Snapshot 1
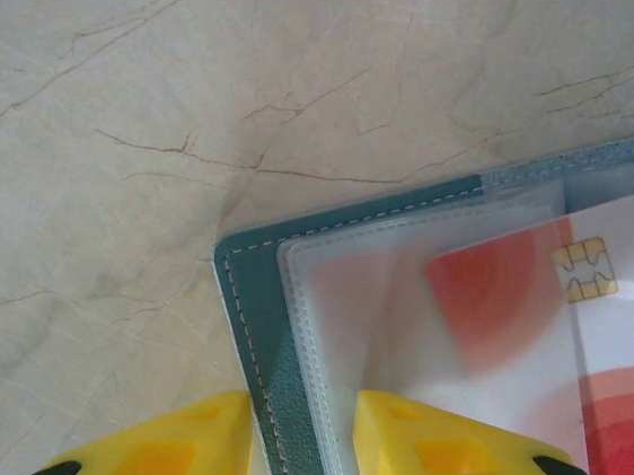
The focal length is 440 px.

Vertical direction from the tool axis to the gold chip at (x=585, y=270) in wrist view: Up
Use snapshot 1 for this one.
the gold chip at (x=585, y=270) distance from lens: 9.0 cm
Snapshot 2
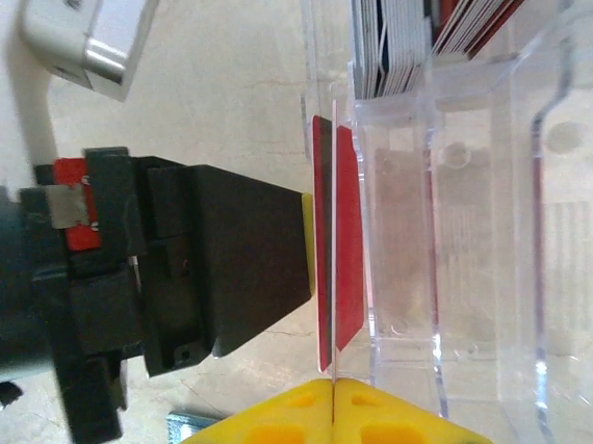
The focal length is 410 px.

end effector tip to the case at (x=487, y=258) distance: 10.4 cm
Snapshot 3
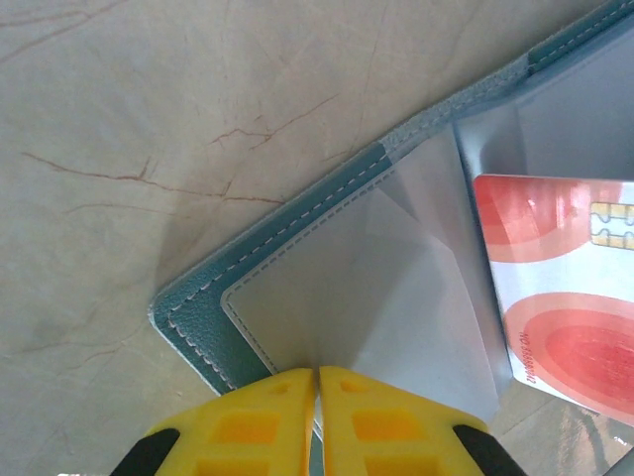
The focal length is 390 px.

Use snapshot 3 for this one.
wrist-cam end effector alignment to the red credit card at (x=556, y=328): Right 6.2 cm, then up 0.9 cm
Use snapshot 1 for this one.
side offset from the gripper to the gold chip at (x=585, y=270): Right 5.8 cm
